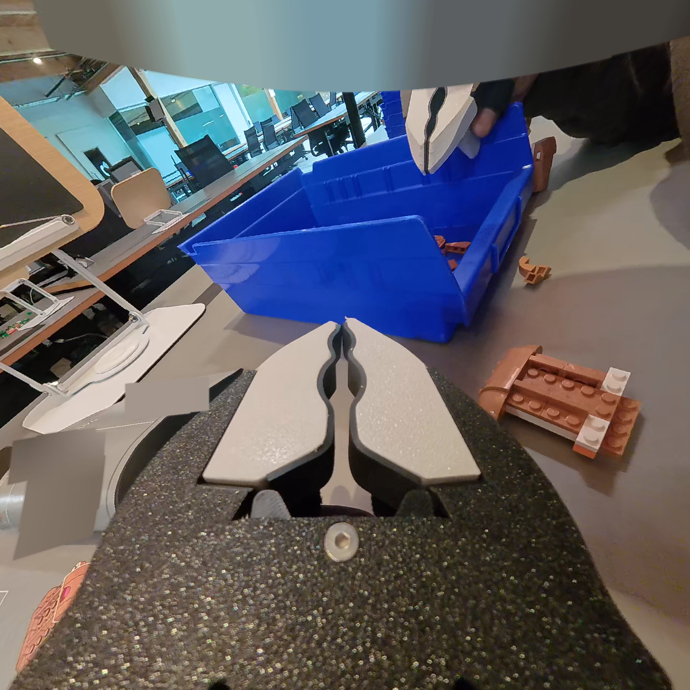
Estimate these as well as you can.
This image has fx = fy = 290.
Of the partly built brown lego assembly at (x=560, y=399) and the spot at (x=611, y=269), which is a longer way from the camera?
spot at (x=611, y=269)

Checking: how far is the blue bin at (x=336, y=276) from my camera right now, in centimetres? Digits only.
21.9

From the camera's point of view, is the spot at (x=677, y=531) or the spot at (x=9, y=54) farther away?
spot at (x=9, y=54)

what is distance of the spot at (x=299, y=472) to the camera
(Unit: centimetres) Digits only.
6.7

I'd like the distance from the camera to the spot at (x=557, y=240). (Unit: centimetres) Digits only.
25.9

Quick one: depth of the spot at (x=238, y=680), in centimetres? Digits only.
3.7

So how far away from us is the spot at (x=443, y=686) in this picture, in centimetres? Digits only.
3.6

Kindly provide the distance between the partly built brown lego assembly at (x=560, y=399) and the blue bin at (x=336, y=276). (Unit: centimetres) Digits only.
15.7

